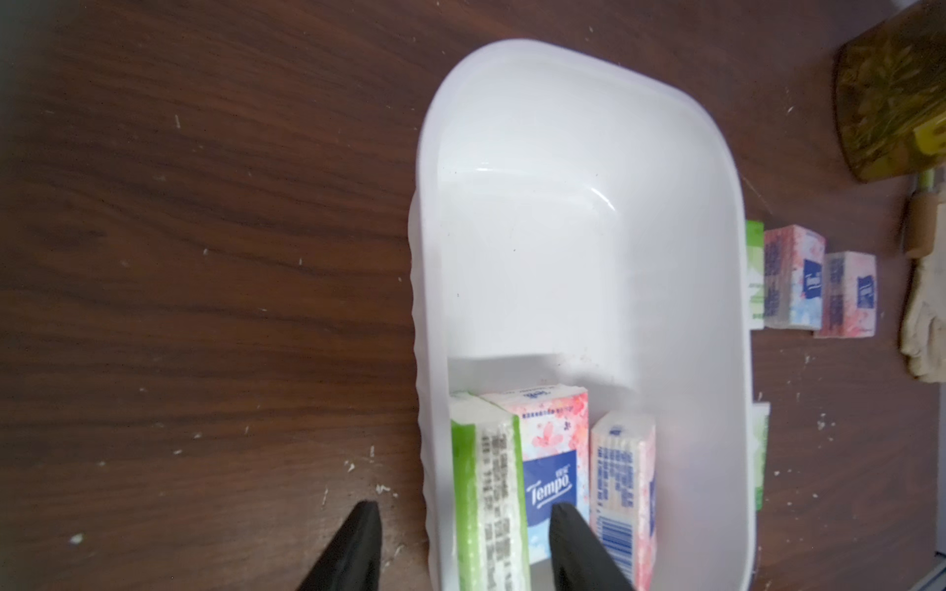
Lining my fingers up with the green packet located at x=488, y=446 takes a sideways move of 0.005 meters to the right.
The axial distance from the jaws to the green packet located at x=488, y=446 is 0.023 meters.
